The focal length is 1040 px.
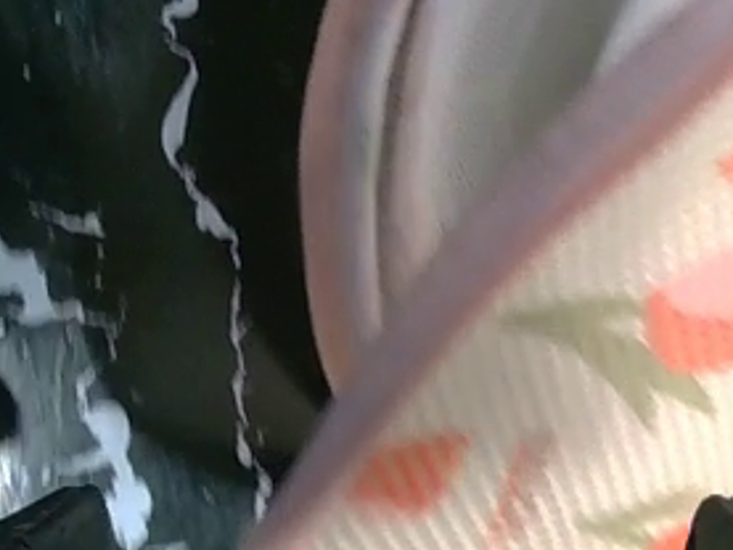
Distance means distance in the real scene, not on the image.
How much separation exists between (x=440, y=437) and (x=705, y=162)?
0.178 feet

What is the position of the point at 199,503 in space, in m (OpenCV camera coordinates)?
(-0.030, 0.042, 0.185)

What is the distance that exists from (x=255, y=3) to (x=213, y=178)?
0.028 metres

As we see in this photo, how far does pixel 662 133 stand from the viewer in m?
0.136

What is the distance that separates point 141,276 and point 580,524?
0.269 ft

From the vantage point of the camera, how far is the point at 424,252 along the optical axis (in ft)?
0.525

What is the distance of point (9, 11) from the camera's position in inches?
5.65

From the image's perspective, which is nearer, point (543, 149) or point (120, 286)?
point (543, 149)

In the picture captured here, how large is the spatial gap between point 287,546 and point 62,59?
0.077m

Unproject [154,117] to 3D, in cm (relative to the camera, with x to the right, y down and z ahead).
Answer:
(-3.2, -2.3, 16.0)

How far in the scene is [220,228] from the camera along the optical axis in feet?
0.563

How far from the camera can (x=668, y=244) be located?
0.149 meters

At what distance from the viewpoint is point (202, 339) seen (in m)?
0.176

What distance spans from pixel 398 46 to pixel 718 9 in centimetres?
4.3

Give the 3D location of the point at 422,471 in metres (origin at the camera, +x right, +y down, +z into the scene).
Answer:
(0.008, 0.030, 0.152)

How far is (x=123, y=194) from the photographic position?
160 millimetres

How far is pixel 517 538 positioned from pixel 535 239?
0.053 metres

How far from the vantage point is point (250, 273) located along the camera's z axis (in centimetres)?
17.7

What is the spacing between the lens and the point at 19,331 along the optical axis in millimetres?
156

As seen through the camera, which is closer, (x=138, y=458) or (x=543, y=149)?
(x=543, y=149)
